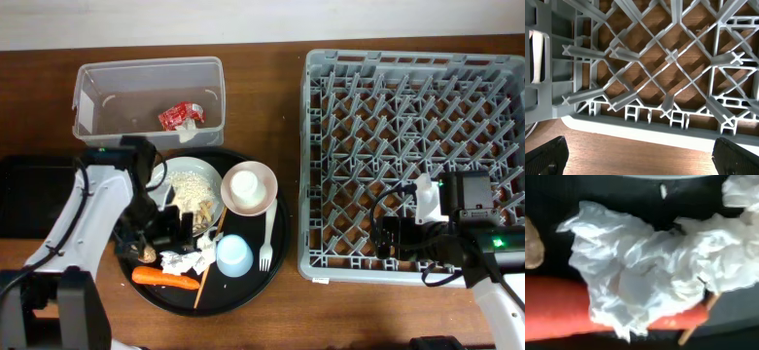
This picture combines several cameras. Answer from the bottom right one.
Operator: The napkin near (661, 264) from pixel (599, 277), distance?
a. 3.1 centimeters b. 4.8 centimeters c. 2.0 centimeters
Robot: a
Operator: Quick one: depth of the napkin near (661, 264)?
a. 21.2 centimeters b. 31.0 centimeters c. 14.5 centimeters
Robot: c
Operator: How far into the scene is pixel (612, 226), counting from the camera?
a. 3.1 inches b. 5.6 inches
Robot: b
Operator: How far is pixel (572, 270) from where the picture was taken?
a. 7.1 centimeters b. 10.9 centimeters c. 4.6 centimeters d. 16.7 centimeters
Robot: d
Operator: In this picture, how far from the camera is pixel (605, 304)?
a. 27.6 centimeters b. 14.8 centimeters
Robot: b
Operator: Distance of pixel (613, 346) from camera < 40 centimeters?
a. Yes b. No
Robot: a
